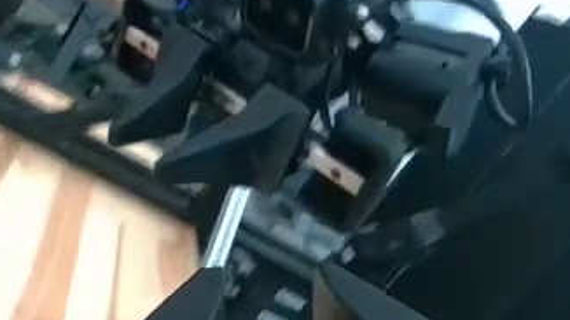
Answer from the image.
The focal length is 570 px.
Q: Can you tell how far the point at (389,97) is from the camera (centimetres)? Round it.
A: About 35 cm
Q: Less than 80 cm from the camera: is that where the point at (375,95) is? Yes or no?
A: Yes
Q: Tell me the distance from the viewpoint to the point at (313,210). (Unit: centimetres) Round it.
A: About 31 cm
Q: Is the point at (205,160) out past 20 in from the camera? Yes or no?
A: No
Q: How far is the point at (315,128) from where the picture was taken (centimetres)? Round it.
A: About 30 cm
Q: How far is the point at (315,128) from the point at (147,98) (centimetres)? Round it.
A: About 9 cm
